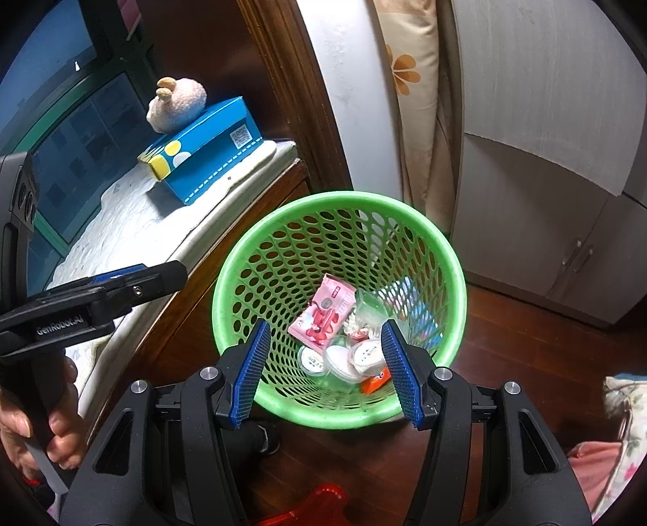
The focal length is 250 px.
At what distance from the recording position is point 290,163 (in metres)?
0.363

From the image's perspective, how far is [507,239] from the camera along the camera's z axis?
49.5 cm

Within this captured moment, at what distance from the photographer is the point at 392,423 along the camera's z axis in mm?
548

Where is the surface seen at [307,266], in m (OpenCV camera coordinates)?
(-0.029, 0.007, 0.394)

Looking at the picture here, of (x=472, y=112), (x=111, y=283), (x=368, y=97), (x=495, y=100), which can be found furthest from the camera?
(x=368, y=97)

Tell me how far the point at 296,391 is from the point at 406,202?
699mm

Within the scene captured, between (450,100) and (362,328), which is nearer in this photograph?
(362,328)

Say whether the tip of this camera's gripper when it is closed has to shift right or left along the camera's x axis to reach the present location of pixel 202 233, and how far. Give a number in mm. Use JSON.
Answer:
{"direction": "left", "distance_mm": 150}

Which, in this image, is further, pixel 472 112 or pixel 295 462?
pixel 295 462

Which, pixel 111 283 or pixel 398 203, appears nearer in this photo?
pixel 111 283

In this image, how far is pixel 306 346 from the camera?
419 millimetres

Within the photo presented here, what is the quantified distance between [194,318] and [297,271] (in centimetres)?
17.4

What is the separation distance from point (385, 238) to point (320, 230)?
0.301ft

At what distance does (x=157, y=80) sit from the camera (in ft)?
1.891

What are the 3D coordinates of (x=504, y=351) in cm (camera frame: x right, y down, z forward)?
(52.7, 26.5, 56.1)

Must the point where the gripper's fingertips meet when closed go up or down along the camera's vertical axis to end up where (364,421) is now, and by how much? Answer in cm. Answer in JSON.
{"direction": "down", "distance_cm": 9.4}

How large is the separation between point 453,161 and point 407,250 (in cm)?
55.0

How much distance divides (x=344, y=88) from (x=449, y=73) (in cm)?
30.3

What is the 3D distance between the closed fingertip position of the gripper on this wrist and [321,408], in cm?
11.2

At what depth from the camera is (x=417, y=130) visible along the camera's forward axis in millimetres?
520

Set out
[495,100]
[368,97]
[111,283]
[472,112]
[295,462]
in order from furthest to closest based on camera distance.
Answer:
1. [295,462]
2. [368,97]
3. [472,112]
4. [495,100]
5. [111,283]

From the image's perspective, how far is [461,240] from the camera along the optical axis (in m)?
0.603

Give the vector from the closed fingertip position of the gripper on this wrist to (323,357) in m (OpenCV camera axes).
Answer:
(-0.005, 0.125, 0.270)

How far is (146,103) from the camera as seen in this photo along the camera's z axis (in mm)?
607

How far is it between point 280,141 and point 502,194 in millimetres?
453

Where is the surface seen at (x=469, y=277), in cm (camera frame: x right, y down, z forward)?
(45.5, 5.2, 69.2)

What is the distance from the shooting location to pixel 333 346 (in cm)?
40.4
